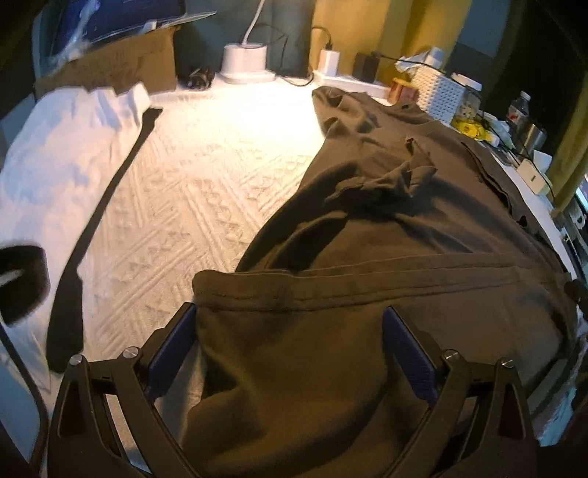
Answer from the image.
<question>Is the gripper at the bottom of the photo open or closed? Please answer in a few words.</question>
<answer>The gripper is open.</answer>
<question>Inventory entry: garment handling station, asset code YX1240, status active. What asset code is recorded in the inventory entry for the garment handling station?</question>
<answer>The recorded asset code is YX1240.</answer>
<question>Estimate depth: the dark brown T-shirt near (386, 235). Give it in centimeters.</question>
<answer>15.7 cm</answer>
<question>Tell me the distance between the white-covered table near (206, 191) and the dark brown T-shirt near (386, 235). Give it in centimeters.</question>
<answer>14.1 cm</answer>
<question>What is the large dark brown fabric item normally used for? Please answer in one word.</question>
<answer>Wearing</answer>
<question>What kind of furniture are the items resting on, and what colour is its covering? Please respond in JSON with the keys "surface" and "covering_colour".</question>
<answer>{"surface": "table", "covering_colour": "white"}</answer>
